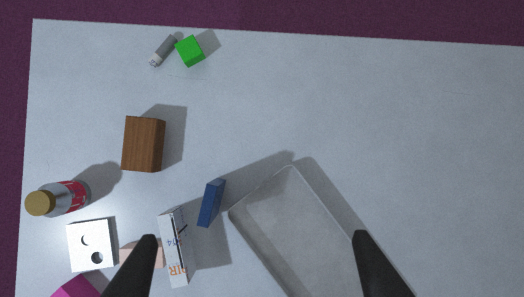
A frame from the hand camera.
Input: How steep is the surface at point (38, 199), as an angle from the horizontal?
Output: 0°
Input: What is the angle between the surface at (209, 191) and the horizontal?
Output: 0°
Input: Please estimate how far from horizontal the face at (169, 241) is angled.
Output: 0°
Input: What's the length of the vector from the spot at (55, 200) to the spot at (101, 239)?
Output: 10 cm
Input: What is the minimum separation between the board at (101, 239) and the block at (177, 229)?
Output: 8 cm
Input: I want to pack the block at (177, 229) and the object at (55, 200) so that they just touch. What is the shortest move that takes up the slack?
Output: 11 cm
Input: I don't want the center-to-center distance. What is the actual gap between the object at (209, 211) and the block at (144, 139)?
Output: 8 cm
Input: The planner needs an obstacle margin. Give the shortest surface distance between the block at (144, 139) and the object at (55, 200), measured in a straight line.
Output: 7 cm
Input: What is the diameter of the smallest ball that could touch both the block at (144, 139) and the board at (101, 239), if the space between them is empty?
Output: 8 cm
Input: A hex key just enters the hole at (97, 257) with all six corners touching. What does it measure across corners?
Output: 2 cm
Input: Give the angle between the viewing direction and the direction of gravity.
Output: 1°
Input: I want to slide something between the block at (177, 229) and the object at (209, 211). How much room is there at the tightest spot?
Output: 3 cm
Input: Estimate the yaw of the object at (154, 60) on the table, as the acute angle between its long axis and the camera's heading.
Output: 39°
